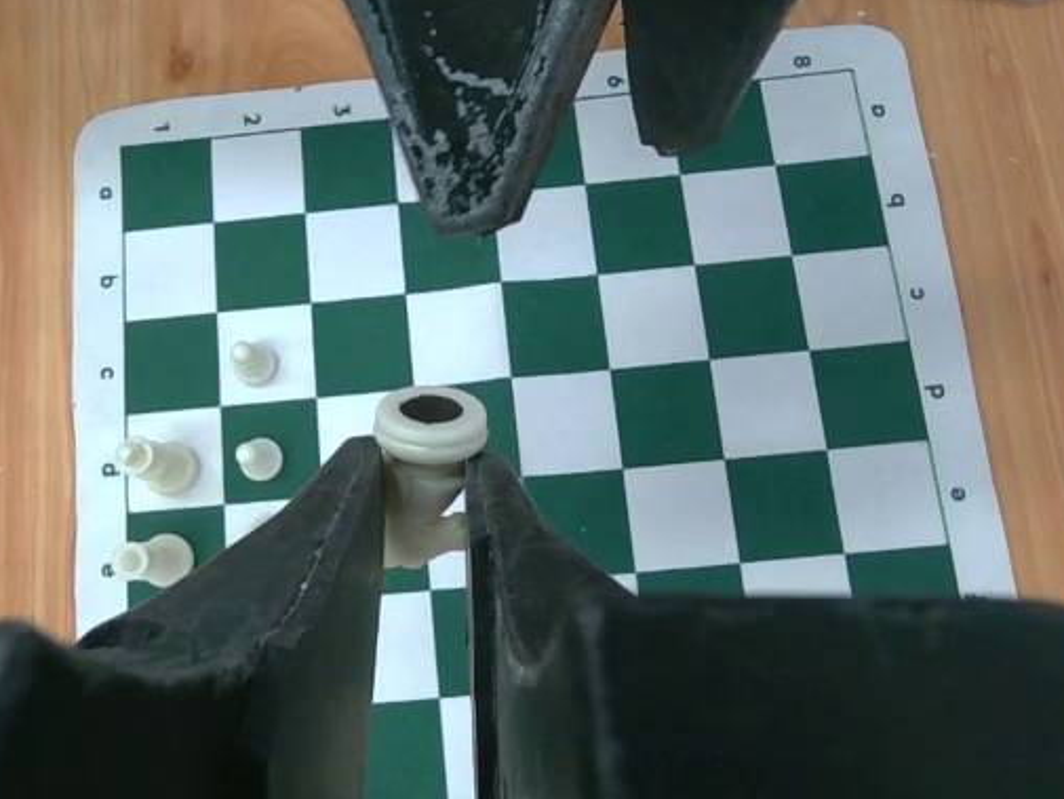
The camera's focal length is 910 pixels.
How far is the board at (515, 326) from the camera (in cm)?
34.6
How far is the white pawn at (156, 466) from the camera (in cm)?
32.2
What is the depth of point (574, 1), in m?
0.098
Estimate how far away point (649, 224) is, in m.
0.349
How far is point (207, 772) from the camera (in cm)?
5.3
